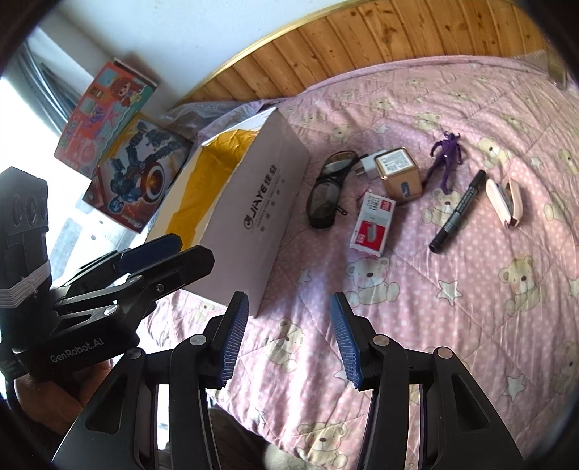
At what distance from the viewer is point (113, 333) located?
0.064 m

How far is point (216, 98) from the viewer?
2.402 feet

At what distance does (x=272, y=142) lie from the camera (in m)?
0.306

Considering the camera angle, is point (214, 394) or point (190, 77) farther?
point (190, 77)

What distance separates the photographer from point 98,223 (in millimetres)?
3325

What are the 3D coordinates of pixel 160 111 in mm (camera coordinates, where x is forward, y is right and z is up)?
(771, -571, 580)

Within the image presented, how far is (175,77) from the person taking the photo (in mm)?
655

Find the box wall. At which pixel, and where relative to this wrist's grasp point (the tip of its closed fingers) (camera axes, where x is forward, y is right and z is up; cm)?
(261,210), offset (16.4, -3.5, 7.6)

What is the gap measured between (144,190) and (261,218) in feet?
2.330

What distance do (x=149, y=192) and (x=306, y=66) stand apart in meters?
0.727

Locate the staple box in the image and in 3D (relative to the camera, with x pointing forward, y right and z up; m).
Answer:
(373, 230), at (0.236, 0.097, 0.011)

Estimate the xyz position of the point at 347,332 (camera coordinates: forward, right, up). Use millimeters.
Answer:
(86, 25, -39)

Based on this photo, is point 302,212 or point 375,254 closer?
point 375,254

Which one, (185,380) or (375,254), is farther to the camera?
(375,254)

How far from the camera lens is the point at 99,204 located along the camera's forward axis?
63.7 centimetres

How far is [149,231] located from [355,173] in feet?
1.236

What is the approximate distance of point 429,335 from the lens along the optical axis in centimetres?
16.5

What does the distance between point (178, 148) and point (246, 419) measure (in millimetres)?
943

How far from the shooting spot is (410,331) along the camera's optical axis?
0.177m
